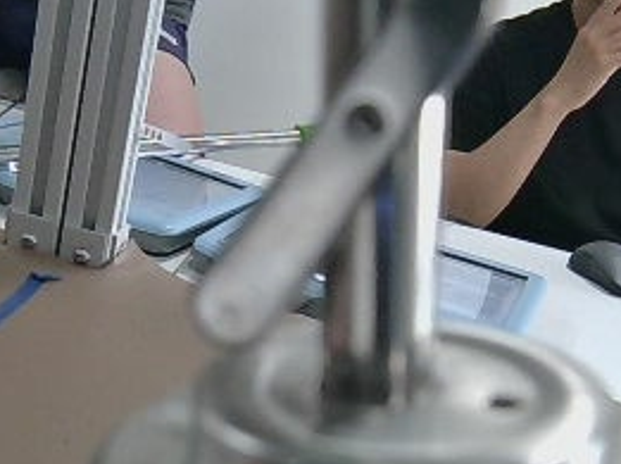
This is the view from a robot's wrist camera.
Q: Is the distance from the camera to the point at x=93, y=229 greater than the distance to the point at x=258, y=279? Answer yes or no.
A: yes
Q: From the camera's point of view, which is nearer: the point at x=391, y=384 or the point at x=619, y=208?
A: the point at x=391, y=384
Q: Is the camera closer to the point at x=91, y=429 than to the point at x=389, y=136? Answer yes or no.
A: no
